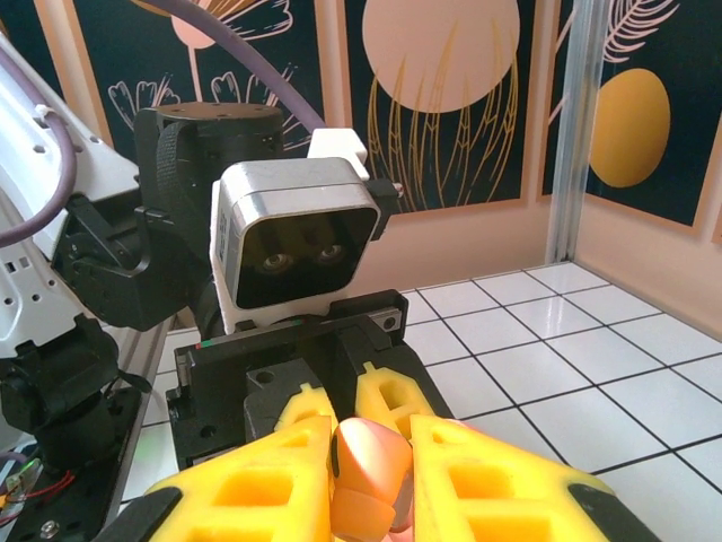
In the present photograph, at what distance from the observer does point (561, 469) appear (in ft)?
0.217

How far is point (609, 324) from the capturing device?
24.10 inches

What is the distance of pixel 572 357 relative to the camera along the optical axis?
55.2cm

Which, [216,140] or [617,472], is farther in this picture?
[617,472]

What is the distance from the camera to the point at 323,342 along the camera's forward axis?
6.59 inches

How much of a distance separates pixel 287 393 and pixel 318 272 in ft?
0.130

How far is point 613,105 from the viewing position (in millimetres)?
716

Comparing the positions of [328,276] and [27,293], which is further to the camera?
[27,293]

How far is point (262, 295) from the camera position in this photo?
0.140 metres

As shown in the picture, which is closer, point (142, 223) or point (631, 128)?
point (142, 223)

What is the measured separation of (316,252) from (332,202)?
1.9 centimetres

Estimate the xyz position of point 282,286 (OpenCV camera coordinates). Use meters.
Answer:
(-0.025, 0.003, 0.141)

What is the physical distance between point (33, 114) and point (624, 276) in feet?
2.665

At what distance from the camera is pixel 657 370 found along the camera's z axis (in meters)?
0.516

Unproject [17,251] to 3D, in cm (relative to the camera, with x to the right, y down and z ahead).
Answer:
(-26.9, -1.9, 34.5)

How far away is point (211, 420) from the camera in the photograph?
0.520ft

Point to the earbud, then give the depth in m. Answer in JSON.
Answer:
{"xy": [371, 459], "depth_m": 0.082}

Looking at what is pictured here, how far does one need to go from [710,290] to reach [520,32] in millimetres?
478
